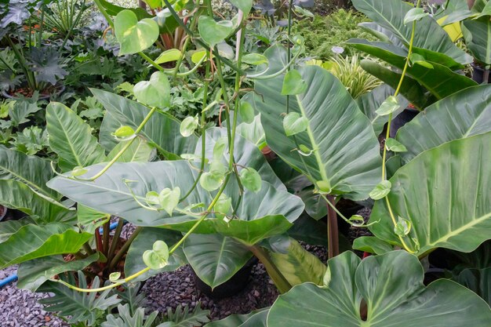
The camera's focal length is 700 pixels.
[INFO] the black plastic pot at pixel (229, 284) camera range: 2.33 meters
[INFO] measured distance the plant stem at pixel (332, 230) to the large green leaf at pixel (182, 177): 0.48 meters
[INFO] the large green leaf at pixel (182, 177) camera distance: 1.92 meters
[INFO] 3D dist the black plastic pot at pixel (229, 284) to the elephant ear leaf at pixel (322, 133): 0.63 meters
[INFO] the surface at (427, 206) ↔ the surface at (354, 114) distance: 0.37 meters
